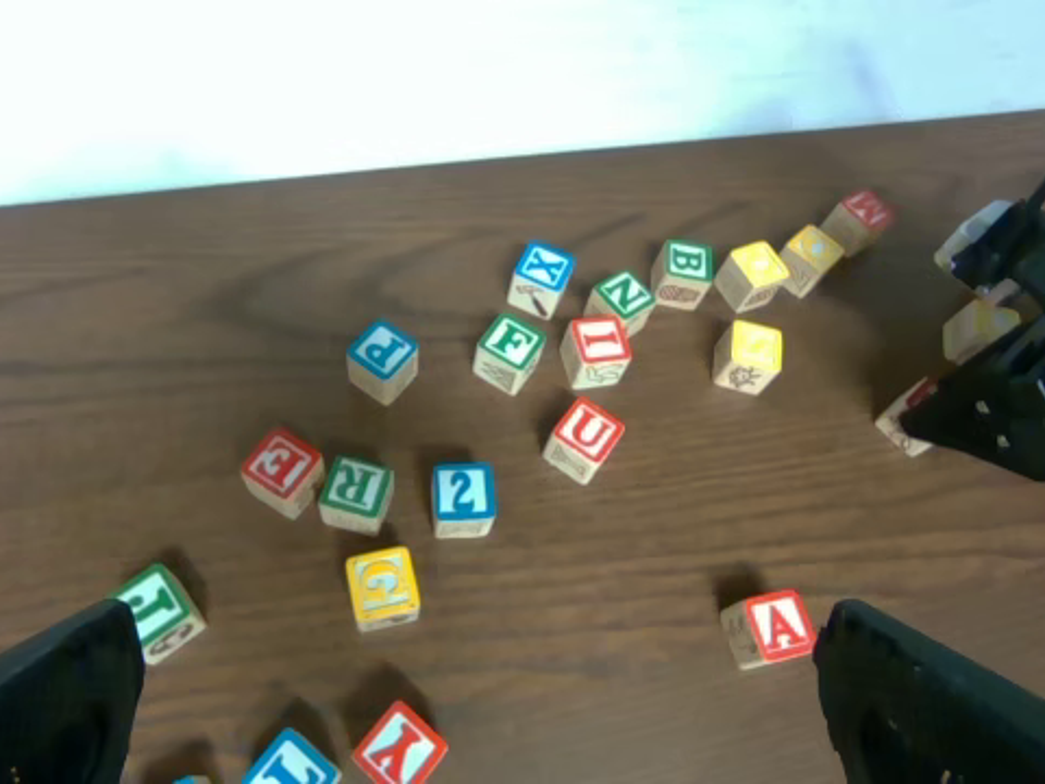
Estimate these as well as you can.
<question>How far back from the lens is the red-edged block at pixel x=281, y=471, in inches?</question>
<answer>Approximately 13.8 in</answer>
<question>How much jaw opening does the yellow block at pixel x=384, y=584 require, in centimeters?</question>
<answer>Approximately 2.9 cm</answer>
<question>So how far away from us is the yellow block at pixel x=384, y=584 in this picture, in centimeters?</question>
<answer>Approximately 32.9 cm</answer>
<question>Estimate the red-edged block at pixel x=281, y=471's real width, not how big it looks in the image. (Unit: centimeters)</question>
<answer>Approximately 3.7 cm</answer>
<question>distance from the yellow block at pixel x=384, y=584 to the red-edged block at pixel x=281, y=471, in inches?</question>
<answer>Approximately 3.0 in</answer>
